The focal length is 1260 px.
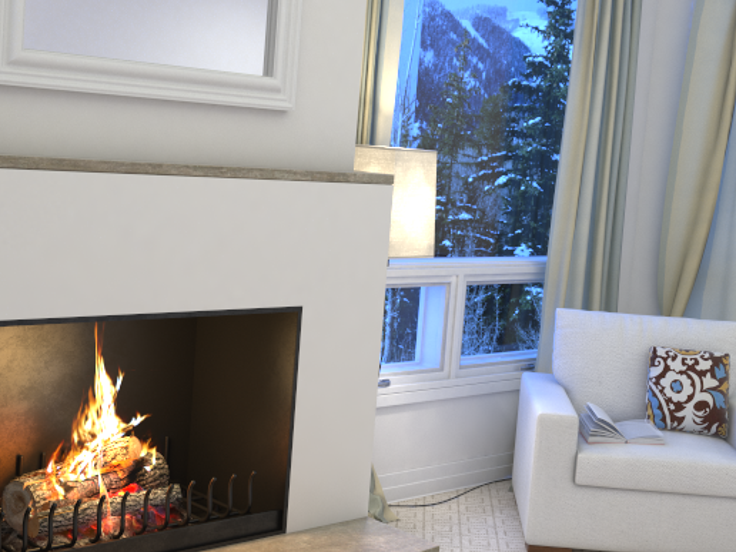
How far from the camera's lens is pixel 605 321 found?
4.22 meters

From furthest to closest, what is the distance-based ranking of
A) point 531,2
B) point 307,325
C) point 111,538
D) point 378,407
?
point 531,2
point 378,407
point 307,325
point 111,538

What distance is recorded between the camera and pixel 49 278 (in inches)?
110

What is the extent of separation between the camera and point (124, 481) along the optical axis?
330 cm

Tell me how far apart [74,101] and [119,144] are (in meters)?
0.15

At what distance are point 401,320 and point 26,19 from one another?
6.08 feet

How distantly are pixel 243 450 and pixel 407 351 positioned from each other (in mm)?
965

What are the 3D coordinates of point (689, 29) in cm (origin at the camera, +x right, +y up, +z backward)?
(128, 98, -496)

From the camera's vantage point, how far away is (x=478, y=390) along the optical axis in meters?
4.53

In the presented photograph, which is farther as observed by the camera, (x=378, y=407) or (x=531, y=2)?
(x=531, y=2)

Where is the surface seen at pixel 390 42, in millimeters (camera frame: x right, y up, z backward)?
(69, 727, -3911)

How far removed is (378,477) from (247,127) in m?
1.51

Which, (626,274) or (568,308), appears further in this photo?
(626,274)

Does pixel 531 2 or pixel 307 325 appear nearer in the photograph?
pixel 307 325

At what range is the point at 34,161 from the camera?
9.00ft

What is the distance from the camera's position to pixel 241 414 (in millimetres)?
3496

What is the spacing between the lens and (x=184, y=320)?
361 cm

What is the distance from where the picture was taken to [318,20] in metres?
3.33

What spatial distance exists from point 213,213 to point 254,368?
56 centimetres

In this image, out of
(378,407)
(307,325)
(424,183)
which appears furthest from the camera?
(378,407)

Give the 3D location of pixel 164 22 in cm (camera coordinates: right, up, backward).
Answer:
(-48, 60, -301)

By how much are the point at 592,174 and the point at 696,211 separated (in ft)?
1.83

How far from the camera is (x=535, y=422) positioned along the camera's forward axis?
3.80 metres
